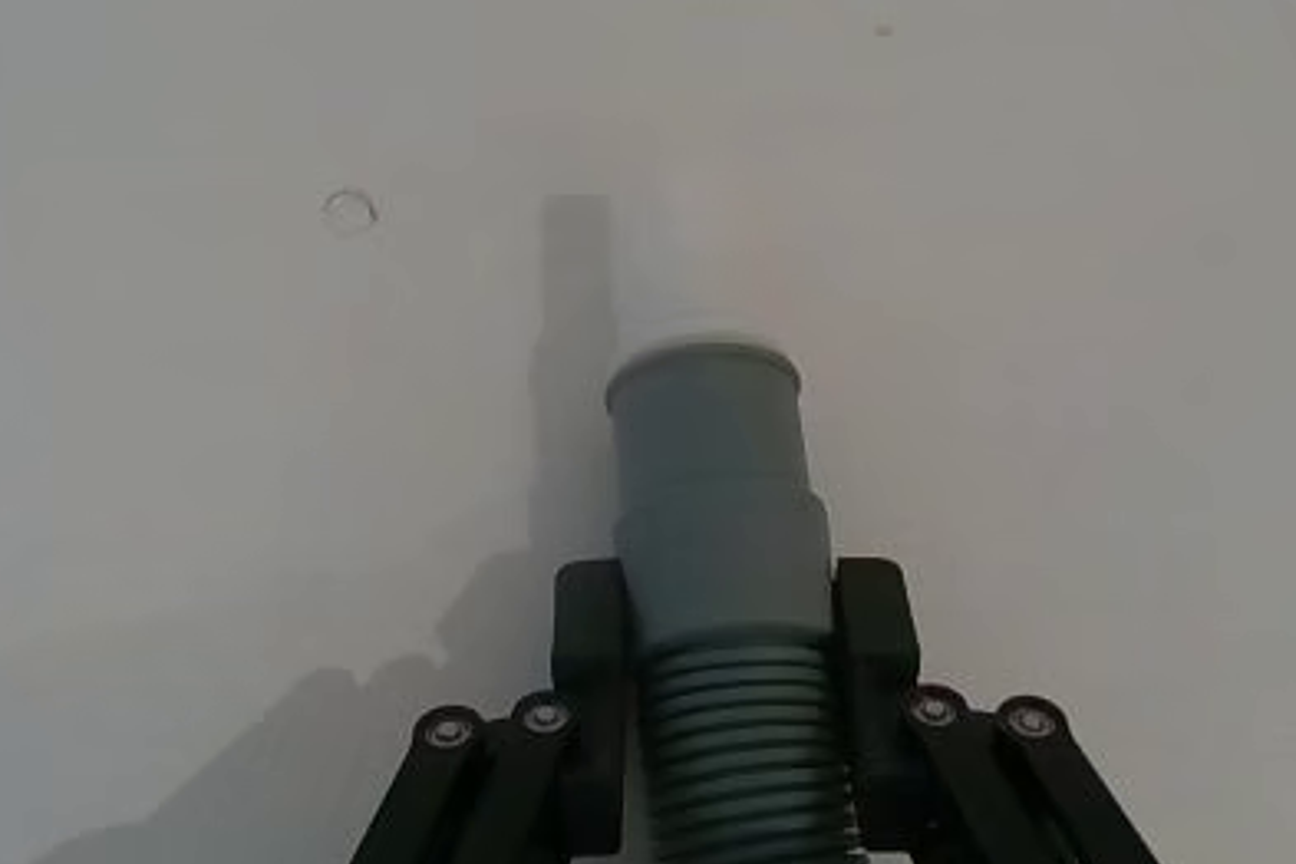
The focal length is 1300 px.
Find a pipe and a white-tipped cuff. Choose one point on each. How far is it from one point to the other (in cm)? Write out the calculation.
Pipe: pixel (740, 776), depth ≈ 15.1 cm
White-tipped cuff: pixel (713, 453), depth ≈ 16.7 cm
Offset in the image plane ≈ 3.8 cm
Depth offset = 16.7 - 15.1 = 1.6 cm
Straight-line distance = sqrt(offset in the image plane^2 + depth offset^2) = sqrt(3.8^2 + 1.6^2) = 4.1 cm
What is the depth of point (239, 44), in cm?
20.4
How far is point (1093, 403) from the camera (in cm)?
20.7
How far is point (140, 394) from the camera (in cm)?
17.8
